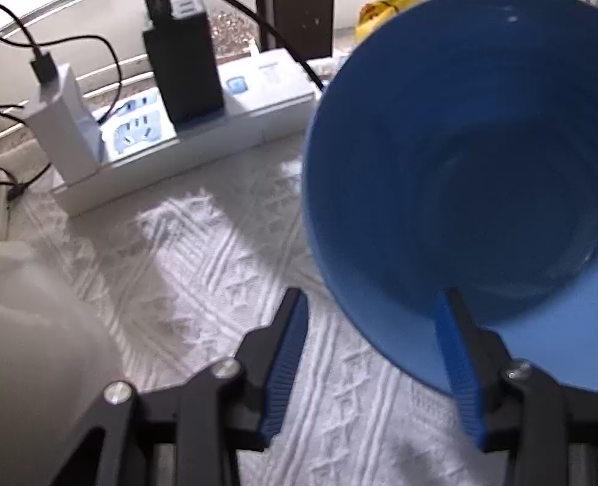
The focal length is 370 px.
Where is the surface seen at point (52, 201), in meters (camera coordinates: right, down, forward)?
(-0.180, -0.024, 0.225)

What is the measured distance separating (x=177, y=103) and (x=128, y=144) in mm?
42

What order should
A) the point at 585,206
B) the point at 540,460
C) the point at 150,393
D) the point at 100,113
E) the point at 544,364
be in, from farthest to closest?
the point at 100,113 > the point at 585,206 > the point at 544,364 > the point at 150,393 > the point at 540,460

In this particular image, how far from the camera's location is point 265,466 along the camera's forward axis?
0.139 meters

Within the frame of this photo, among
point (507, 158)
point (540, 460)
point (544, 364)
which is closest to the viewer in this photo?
point (540, 460)

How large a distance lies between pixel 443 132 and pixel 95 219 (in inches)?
8.35

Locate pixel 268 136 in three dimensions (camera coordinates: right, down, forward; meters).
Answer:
(-0.021, -0.067, 0.231)

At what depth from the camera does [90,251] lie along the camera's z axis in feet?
0.661

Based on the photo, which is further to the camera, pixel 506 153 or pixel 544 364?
pixel 506 153

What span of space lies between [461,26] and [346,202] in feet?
0.329

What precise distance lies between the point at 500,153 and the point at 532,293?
0.072 m

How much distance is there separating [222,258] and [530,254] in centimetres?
15.4

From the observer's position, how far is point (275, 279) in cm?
18.5

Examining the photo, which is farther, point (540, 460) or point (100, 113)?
point (100, 113)

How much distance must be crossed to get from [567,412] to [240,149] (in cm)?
21.8

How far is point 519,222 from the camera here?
0.155m

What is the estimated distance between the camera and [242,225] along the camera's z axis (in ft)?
0.670

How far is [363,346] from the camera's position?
0.164 m

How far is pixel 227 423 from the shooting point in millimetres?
73

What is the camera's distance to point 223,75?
0.239 m

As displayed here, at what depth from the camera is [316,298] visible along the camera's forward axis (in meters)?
0.178

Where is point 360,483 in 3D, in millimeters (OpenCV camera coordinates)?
(20, 102, 131)

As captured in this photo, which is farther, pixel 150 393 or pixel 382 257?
pixel 382 257
